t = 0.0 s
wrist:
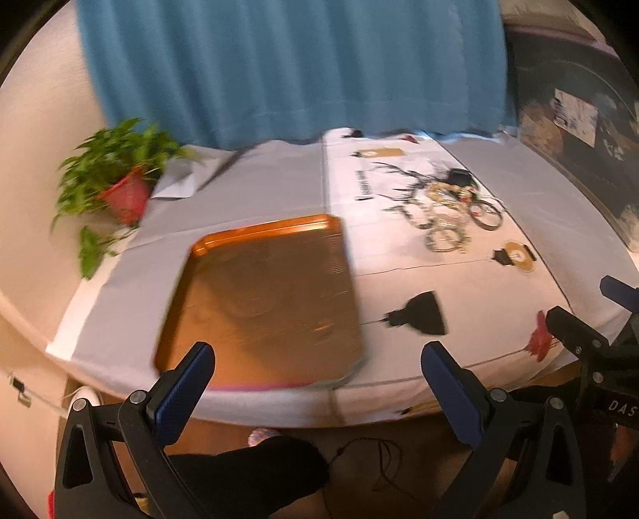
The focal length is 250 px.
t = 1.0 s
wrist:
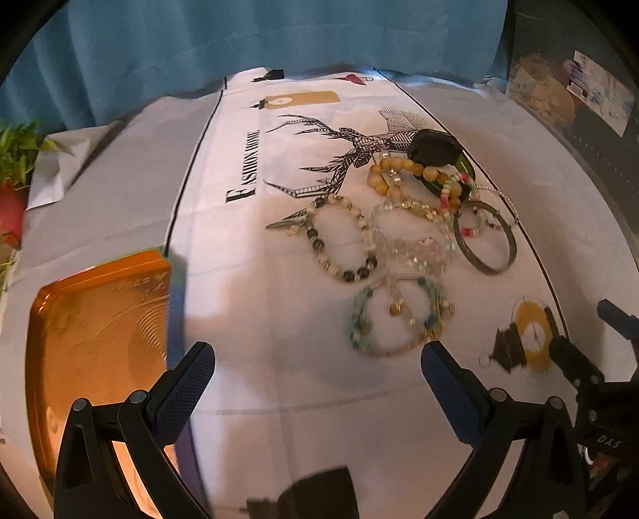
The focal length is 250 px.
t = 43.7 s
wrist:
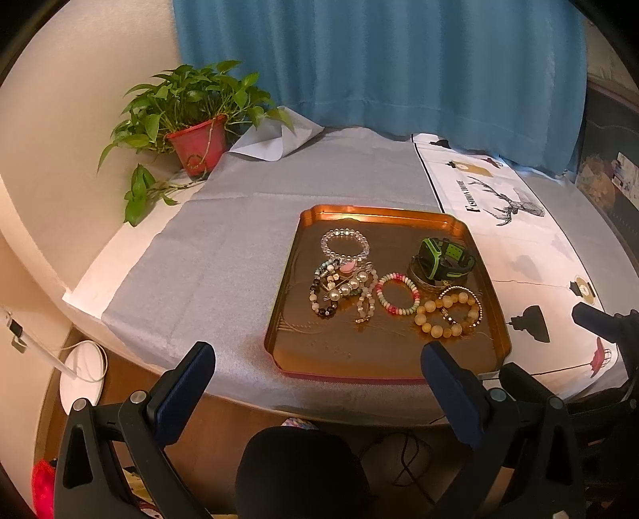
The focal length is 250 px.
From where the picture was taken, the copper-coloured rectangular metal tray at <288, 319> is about 25.6 centimetres away.
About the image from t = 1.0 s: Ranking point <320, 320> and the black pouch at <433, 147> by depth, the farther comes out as the black pouch at <433, 147>.
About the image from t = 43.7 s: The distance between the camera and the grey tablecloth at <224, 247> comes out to 34.5 centimetres.
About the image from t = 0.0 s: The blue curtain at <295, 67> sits 46.8 centimetres from the camera.
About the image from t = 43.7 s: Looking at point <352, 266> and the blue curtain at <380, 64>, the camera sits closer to point <352, 266>.
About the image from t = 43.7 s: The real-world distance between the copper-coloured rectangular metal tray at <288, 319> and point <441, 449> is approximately 66.3 centimetres.
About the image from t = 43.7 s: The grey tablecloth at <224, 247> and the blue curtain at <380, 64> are 61.0 centimetres apart.
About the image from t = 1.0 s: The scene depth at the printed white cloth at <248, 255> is 16.9 centimetres.
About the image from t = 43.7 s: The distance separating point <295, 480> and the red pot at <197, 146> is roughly 60.7 centimetres.
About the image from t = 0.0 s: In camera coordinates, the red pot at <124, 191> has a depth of 44.9 centimetres.
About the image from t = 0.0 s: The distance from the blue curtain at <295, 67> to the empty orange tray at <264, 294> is 57.4 centimetres.
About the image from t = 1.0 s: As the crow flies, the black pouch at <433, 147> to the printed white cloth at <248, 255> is 18.6 centimetres.
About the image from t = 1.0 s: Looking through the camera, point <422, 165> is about 19.3 centimetres away.
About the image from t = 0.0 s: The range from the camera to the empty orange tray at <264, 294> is 30.0 centimetres.
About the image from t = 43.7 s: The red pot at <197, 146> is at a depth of 45.7 centimetres.
